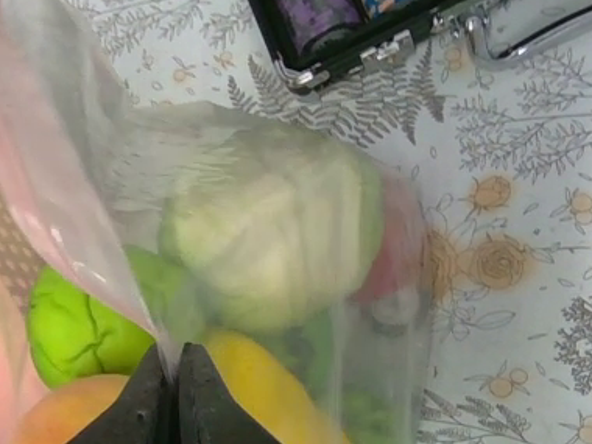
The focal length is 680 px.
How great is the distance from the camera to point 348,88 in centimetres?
42.9

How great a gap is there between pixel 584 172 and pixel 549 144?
0.077 feet

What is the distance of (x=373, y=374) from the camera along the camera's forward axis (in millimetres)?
366

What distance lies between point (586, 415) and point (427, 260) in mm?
113

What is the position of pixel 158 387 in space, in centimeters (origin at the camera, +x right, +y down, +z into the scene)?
(-2.4, 2.8, 11.2)

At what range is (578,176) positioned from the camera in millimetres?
392

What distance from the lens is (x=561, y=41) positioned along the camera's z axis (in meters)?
0.40

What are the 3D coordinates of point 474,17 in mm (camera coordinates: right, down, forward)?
(91, -106, 383)

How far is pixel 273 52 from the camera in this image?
0.41 metres

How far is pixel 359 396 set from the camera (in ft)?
1.18

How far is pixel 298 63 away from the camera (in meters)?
0.40

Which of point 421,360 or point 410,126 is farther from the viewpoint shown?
point 410,126

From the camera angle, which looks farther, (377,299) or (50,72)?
(377,299)

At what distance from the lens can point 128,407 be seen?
9.9 cm

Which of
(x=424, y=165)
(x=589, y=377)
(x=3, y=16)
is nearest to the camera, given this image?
(x=3, y=16)

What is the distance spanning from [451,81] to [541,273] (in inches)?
4.71

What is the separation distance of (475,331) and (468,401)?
0.128 feet
